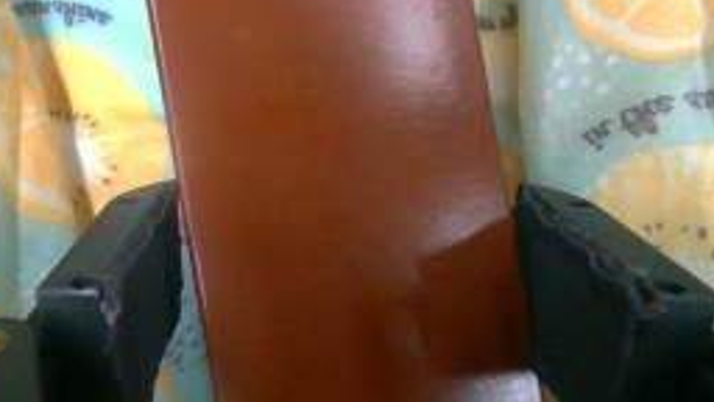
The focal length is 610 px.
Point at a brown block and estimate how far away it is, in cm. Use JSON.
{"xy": [336, 171], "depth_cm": 8.7}
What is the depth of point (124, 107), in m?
0.136
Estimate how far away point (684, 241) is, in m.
0.087
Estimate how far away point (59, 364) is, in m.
0.069
